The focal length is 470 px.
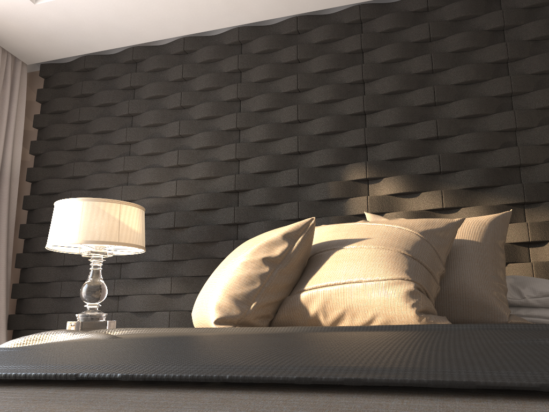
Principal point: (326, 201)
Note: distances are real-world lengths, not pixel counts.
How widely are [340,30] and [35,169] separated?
7.55 feet

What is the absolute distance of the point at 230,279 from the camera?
4.95ft

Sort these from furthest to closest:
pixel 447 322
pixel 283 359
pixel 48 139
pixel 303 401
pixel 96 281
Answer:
1. pixel 48 139
2. pixel 96 281
3. pixel 447 322
4. pixel 283 359
5. pixel 303 401

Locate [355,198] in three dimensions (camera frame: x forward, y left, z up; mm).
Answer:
(2620, -163, 14)

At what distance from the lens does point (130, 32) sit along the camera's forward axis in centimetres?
312

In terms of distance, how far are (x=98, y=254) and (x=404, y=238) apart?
5.34ft

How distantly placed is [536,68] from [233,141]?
1780mm

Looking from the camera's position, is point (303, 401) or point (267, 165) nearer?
point (303, 401)

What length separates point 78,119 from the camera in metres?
3.26

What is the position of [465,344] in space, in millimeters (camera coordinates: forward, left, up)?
(772, -227, -234)

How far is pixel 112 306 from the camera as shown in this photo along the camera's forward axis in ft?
9.59

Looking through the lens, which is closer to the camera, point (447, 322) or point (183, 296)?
point (447, 322)

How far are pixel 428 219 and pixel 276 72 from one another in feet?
5.38

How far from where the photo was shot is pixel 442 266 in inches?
62.5

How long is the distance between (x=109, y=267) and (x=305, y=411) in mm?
2819

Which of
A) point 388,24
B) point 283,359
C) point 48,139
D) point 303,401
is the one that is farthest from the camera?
point 48,139

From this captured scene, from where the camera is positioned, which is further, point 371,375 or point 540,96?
point 540,96

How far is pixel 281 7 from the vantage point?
9.50ft

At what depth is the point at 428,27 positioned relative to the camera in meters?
2.71

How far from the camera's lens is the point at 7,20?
9.73ft

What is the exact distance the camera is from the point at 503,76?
8.32ft

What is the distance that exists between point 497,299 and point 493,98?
4.25 feet

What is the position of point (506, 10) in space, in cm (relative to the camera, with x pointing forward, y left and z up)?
(260, -100, 105)
